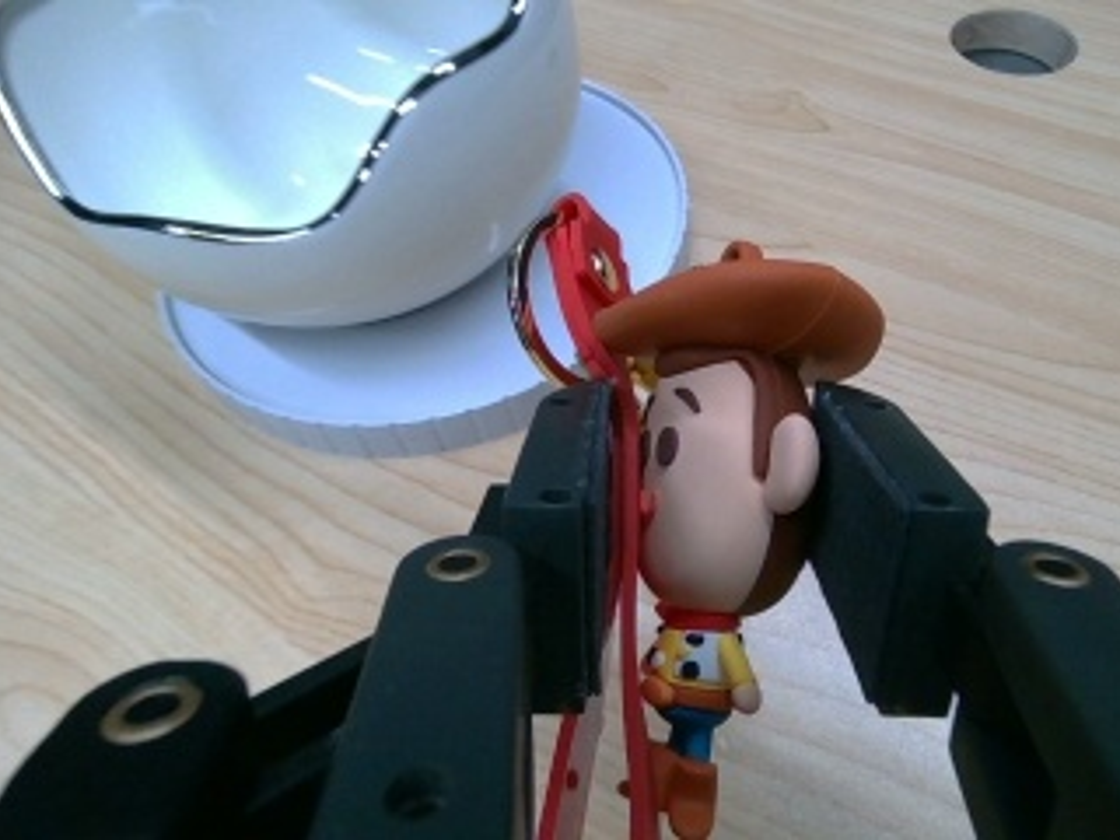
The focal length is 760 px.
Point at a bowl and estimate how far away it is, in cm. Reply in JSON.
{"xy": [299, 148], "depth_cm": 23.4}
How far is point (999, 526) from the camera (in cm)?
18.9
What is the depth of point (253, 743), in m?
0.062
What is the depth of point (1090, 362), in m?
0.217
